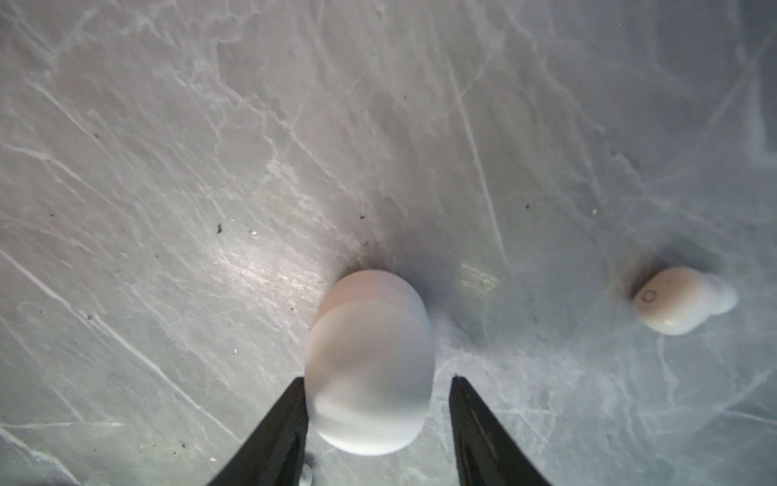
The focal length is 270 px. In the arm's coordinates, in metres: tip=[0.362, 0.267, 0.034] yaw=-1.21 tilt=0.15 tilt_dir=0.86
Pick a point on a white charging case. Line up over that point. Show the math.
White charging case: pixel (369, 365)
Where the gripper would land: (376, 390)
Error right in the picture ~ -0.002 m
Error up in the picture ~ 0.021 m
Picture right, in the arm's axes = (cos(yaw), sin(yaw)) = (cos(-1.21), sin(-1.21)) = (0.353, -0.936)
Picture up, in the arm's axes = (-sin(yaw), cos(yaw)) = (0.936, 0.353)
Move = error right * picture right + error up * picture up = -0.002 * (0.353, -0.936) + 0.021 * (0.936, 0.353) = (0.019, 0.009) m
Target = tip + move = (0.362, 0.267) + (0.019, 0.009) = (0.381, 0.276) m
Distance to move = sqrt(0.019**2 + 0.009**2) = 0.021 m
Lined up to begin with (within 0.02 m)? 0.021 >= 0.02, so no
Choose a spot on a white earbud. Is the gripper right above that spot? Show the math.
White earbud: pixel (681, 301)
Where the gripper would land: (376, 390)
Error right in the picture ~ 0.095 m
Error up in the picture ~ 0.033 m
Picture right, in the arm's axes = (cos(yaw), sin(yaw)) = (cos(-1.21), sin(-1.21)) = (0.353, -0.936)
Picture up, in the arm's axes = (-sin(yaw), cos(yaw)) = (0.936, 0.353)
Move = error right * picture right + error up * picture up = 0.095 * (0.353, -0.936) + 0.033 * (0.936, 0.353) = (0.064, -0.077) m
Target = tip + move = (0.362, 0.267) + (0.064, -0.077) = (0.426, 0.190) m
Distance to move = sqrt(0.064**2 + (-0.077)**2) = 0.100 m
Lined up (within 0.02 m)? 0.100 >= 0.02, so no
